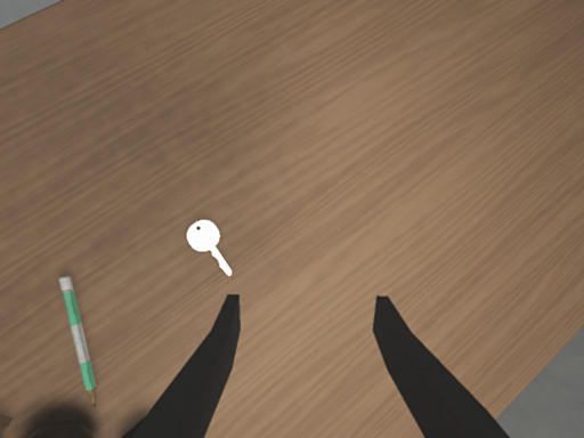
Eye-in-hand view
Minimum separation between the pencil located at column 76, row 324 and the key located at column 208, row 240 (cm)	9.6
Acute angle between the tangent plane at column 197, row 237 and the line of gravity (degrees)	90
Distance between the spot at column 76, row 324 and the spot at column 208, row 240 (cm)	12.5
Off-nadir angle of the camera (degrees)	18
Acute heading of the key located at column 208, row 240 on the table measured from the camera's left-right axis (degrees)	50
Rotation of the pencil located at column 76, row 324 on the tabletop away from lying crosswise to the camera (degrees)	81
